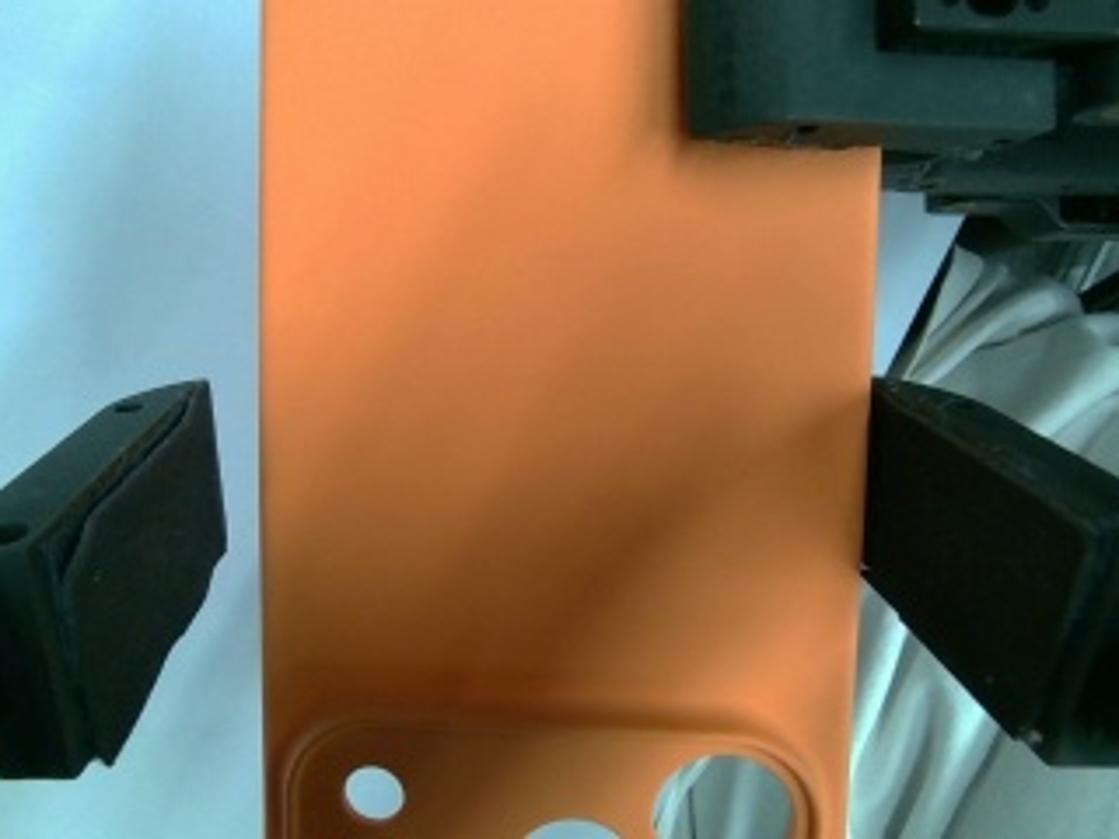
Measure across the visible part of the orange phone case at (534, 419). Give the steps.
Actual span ≈ 6.4 cm
Edge pixels: (264, 419), (865, 419)
Span in pixels = 865 - 264 = 601 px
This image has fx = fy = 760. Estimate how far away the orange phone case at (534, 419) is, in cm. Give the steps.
Depth = focal length × actual span / span in pixels = 760 × 6.4 / 601 = 8.1 cm
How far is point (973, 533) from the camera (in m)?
0.07
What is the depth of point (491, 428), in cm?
8.1
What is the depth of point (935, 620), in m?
0.07
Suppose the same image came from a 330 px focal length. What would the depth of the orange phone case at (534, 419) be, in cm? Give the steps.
Depth = focal length × actual span / span in pixels = 330 × 6.4 / 601 = 3.5 cm
